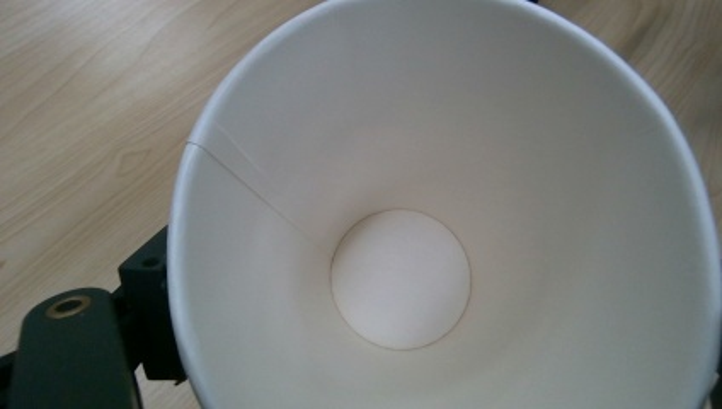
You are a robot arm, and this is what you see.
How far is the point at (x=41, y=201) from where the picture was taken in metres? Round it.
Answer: 0.19 m
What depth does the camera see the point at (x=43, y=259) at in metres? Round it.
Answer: 0.18 m
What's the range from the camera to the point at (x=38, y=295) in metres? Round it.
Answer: 0.17 m
